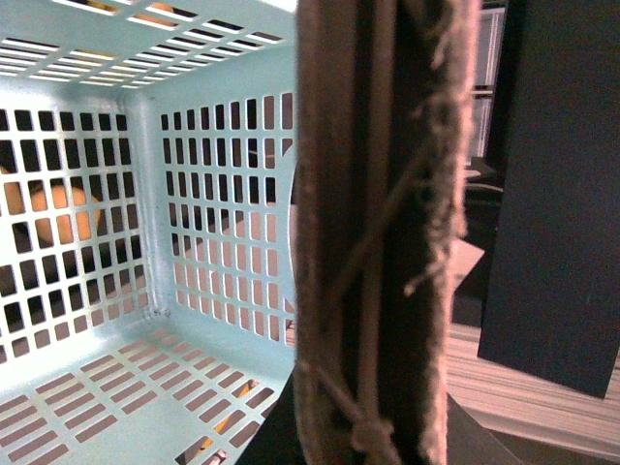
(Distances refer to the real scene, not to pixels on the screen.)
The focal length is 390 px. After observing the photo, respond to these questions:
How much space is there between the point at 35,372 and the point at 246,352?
0.160 meters

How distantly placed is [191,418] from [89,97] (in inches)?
10.04

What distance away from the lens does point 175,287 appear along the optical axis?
1.189 ft

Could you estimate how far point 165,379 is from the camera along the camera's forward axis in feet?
1.020

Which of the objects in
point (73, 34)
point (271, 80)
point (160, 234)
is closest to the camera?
point (73, 34)

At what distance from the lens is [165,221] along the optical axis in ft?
1.140

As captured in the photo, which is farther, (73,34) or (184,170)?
(184,170)

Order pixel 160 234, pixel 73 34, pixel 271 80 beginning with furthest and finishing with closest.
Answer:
pixel 160 234 > pixel 271 80 > pixel 73 34

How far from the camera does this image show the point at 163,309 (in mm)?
367

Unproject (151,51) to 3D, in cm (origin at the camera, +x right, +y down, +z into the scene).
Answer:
(-9.0, -10.6, 21.9)

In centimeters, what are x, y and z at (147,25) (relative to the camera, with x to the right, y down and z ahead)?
(-7.6, -9.9, 18.0)

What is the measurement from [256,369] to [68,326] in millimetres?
155

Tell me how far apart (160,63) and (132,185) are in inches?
5.14

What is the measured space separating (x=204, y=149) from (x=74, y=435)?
235 mm

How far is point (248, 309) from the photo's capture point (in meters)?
0.318

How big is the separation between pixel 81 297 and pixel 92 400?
8.5 centimetres

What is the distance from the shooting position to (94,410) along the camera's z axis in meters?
0.275

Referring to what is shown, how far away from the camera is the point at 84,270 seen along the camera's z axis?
0.320m

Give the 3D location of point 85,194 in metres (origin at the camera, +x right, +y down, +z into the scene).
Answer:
(-0.174, -0.034, 0.299)

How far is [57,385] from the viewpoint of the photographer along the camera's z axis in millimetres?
309

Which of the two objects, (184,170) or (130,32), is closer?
(130,32)

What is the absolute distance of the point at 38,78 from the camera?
0.845 feet
